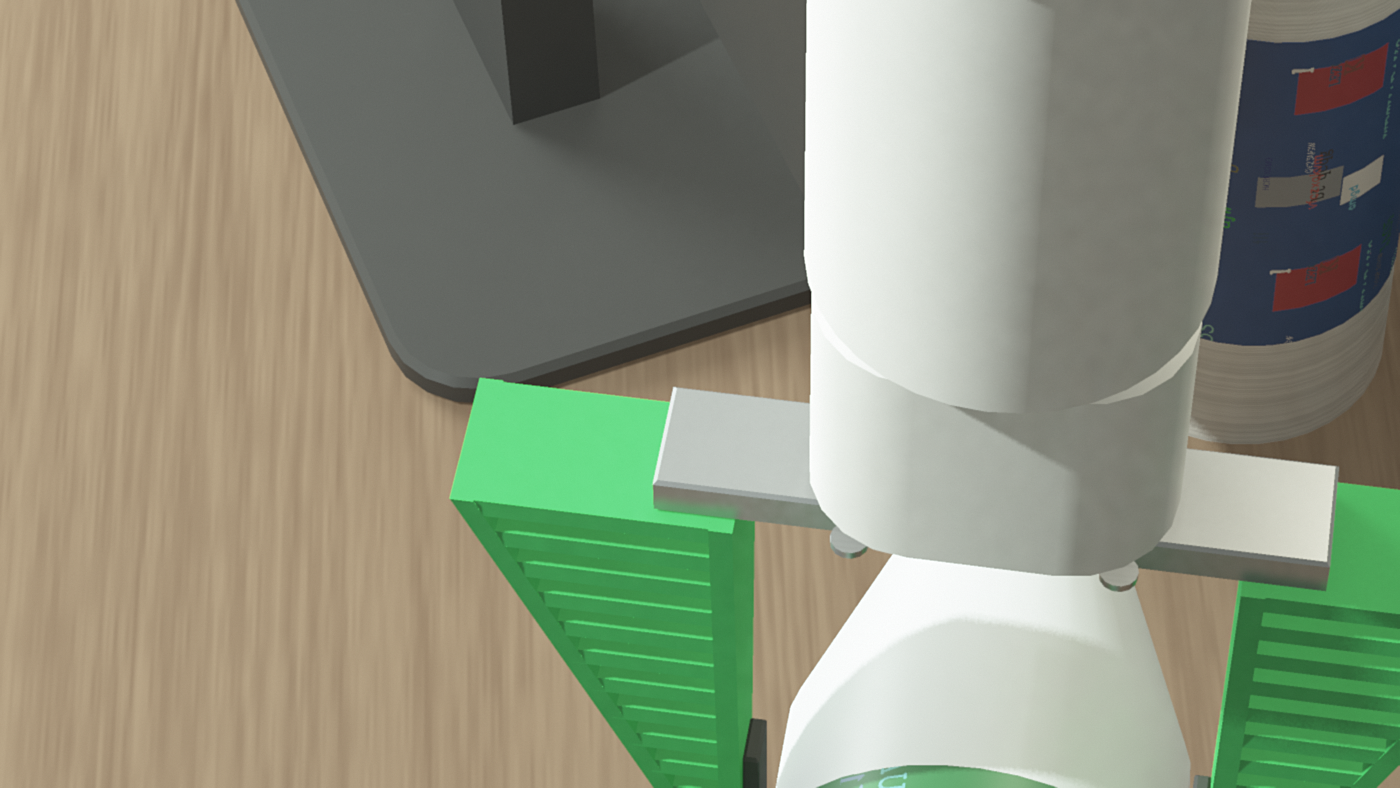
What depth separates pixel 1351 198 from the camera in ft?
3.41

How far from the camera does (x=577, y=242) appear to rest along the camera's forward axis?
44.94 inches

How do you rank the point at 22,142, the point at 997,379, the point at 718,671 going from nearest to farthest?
1. the point at 997,379
2. the point at 718,671
3. the point at 22,142

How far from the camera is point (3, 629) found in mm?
1082

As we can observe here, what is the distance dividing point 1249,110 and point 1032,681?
0.42 metres

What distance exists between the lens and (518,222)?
114.6 centimetres

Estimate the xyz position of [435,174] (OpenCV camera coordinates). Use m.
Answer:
(-0.071, -0.059, 1.158)

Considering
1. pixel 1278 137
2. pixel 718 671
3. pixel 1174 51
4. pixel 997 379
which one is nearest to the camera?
pixel 1174 51

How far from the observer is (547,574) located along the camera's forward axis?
1.869 feet

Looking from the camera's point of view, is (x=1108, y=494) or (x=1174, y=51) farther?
(x=1108, y=494)

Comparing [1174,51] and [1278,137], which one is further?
[1278,137]

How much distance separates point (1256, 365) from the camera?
1080 mm

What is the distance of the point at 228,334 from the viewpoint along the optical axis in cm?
113.9

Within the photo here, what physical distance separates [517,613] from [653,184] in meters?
0.14

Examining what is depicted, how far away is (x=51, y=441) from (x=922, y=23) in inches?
27.15

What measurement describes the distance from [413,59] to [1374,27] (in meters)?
0.30

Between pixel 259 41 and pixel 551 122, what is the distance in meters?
0.09

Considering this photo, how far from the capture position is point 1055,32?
1.489 feet

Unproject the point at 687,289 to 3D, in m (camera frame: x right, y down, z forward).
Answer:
(-0.003, -0.027, 1.130)

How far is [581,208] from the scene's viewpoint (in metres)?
1.15

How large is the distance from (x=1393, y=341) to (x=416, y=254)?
256 millimetres

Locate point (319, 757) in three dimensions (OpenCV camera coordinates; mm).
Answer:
(-93, 89, 1055)

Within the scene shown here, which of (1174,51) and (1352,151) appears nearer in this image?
(1174,51)
